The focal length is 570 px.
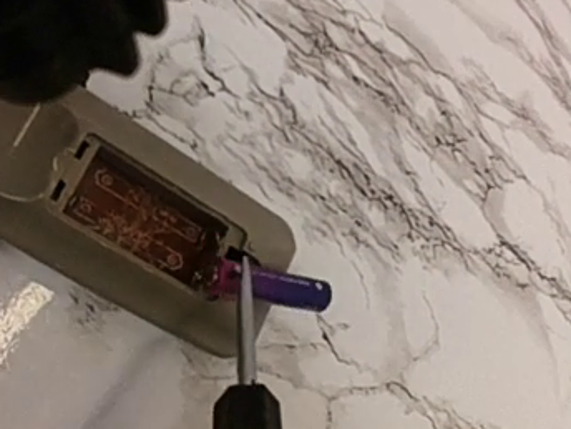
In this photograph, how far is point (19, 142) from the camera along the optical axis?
0.443ft

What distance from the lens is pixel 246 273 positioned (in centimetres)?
15.0

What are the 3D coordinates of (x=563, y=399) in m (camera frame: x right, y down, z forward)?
(0.160, 0.104, 0.290)

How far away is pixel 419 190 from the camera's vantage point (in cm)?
25.8

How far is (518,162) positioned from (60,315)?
0.263 meters

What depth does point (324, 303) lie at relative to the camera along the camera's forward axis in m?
0.167

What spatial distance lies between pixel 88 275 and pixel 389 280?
129mm

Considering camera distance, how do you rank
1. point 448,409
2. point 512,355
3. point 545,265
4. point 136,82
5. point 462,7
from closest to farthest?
point 136,82 → point 448,409 → point 512,355 → point 545,265 → point 462,7

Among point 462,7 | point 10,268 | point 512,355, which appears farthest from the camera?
point 462,7

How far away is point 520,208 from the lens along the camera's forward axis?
30.3 centimetres

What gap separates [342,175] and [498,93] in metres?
0.147

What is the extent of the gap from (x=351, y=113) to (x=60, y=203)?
0.142 m

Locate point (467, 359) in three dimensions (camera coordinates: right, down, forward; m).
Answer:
(0.084, 0.066, 0.250)

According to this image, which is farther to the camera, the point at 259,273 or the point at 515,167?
the point at 515,167

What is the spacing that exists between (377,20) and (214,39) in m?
0.099

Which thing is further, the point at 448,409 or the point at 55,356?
the point at 448,409

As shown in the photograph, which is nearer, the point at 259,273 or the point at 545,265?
the point at 259,273

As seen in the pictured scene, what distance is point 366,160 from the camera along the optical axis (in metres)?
0.243

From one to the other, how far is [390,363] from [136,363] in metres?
0.106

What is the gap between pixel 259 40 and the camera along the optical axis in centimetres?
22.8

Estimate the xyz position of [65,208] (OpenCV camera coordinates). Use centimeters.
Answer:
(-5.8, -0.1, 14.3)

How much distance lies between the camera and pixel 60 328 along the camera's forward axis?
157mm

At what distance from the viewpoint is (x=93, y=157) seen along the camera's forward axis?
0.489ft
